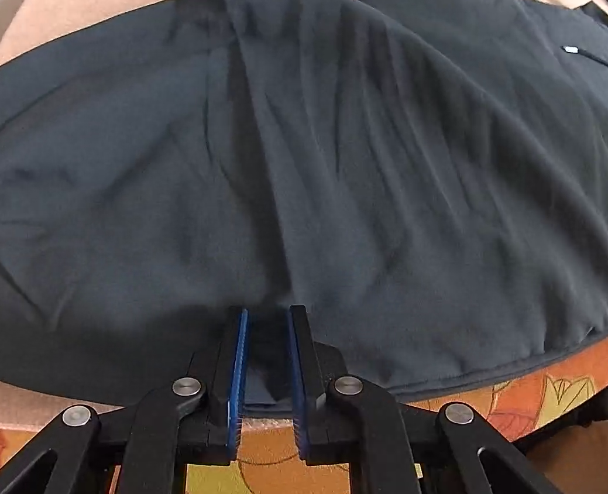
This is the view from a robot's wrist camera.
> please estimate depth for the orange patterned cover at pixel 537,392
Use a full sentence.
The orange patterned cover at pixel 537,392 appears at a camera distance of 12.3 cm.
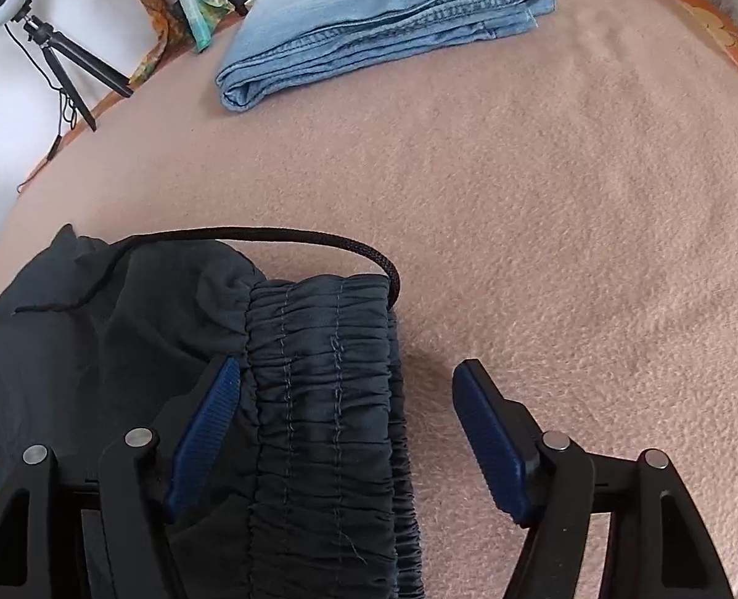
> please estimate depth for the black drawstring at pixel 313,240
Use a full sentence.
The black drawstring at pixel 313,240 appears at a camera distance of 17.5 cm.
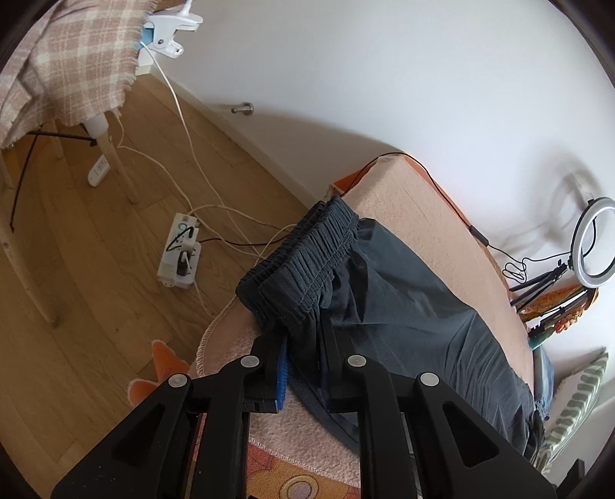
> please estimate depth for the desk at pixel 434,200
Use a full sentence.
The desk at pixel 434,200 appears at a camera distance of 40.5 cm.
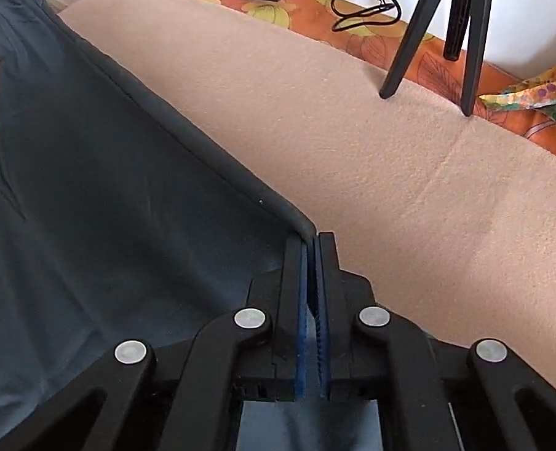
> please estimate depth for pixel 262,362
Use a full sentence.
Pixel 262,362 appears at a camera distance of 7.6 cm.
